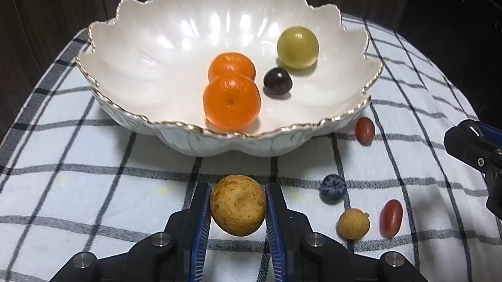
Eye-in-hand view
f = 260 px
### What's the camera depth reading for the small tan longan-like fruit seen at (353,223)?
15.6 cm

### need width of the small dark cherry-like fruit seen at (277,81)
2.8 cm

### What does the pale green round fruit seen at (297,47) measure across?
4.6 cm

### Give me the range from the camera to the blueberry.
18.1 cm

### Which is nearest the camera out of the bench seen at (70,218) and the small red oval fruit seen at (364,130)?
The bench

